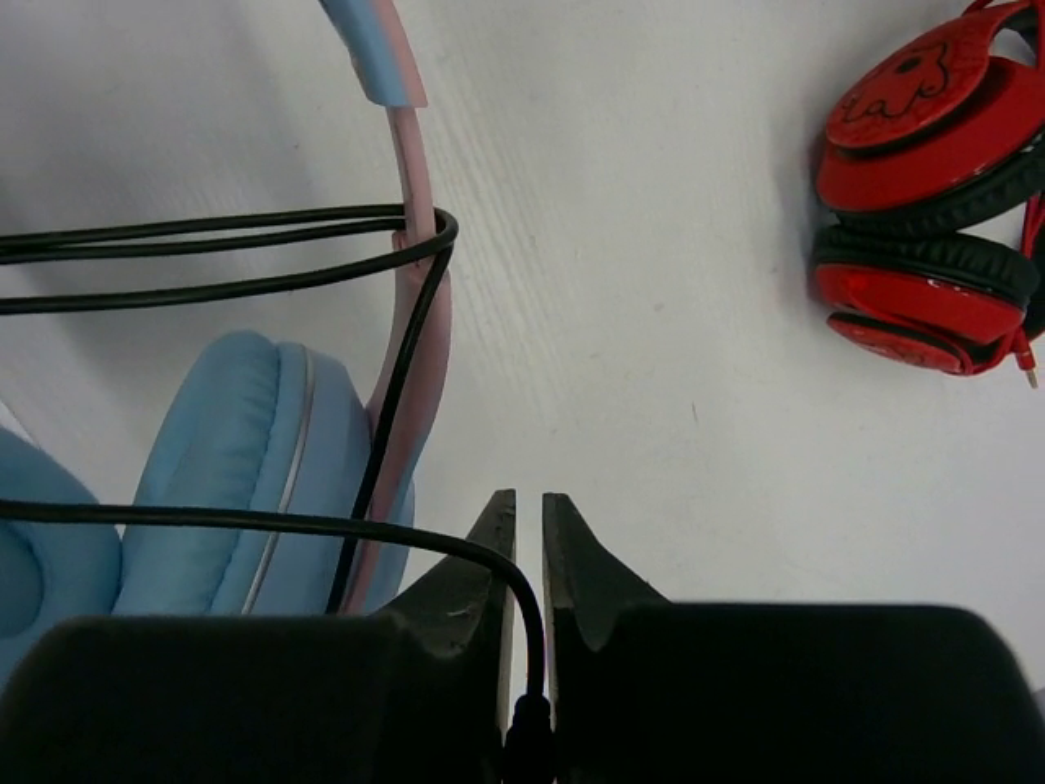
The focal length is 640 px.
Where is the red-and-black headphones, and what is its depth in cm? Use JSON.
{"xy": [934, 151], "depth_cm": 23.5}
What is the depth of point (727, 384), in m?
0.334
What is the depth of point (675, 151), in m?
0.282
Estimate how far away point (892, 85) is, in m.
0.250
